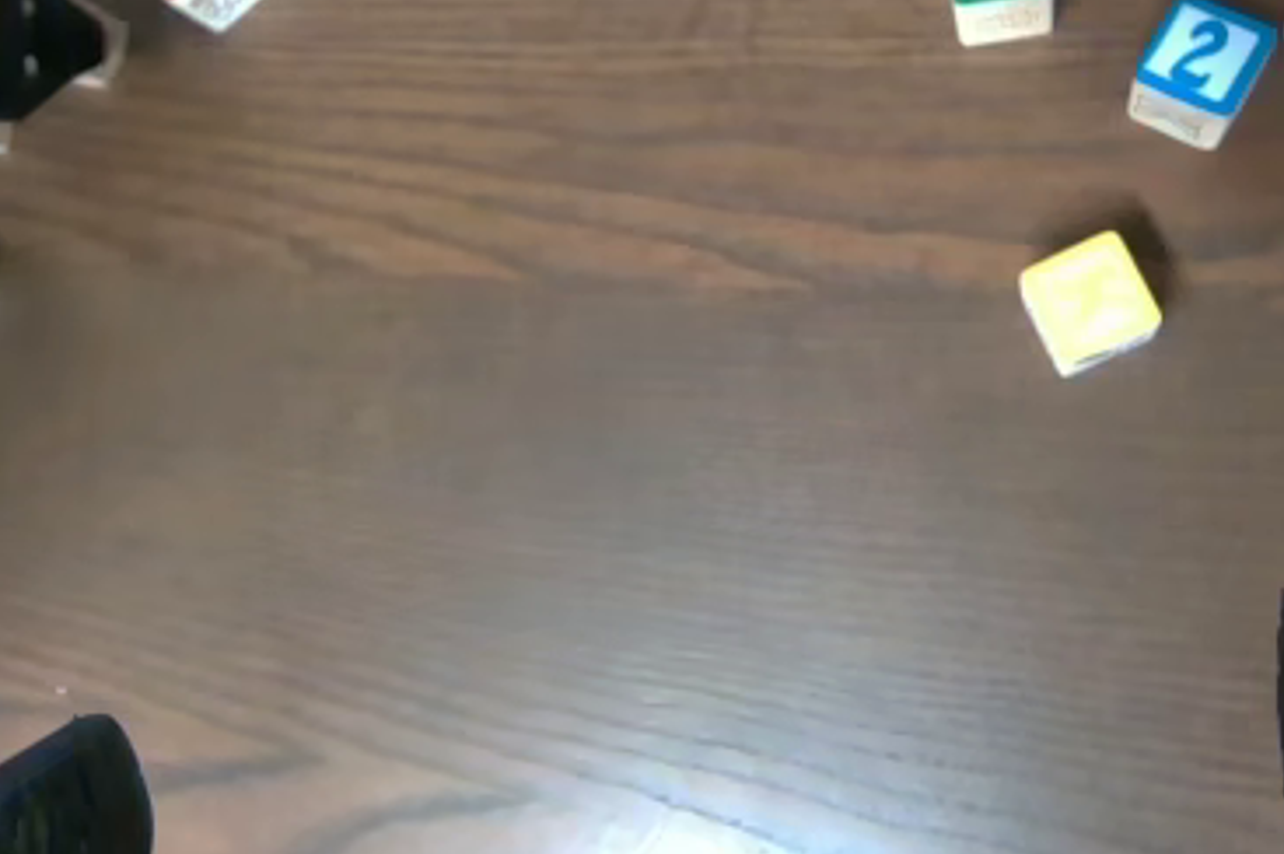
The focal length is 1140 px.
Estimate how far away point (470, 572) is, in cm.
40.3
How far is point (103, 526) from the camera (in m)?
0.453
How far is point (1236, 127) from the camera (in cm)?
34.8
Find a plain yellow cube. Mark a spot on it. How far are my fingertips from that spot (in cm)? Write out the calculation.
Where the fingertips would meet: pixel (676, 782), depth ≈ 9.5 cm
Plain yellow cube: pixel (1096, 316), depth ≈ 32.3 cm
Ahead = object depth - fingertip depth = 32.3 - 9.5 = 22.8 cm
Right of the fingertips ≈ 11.9 cm
Down from the fingertips ≈ -4.9 cm
Distance = √(ahead² + right² + down²) = √(22.8² + 11.9² + (-4.9)²) = 26.2 cm
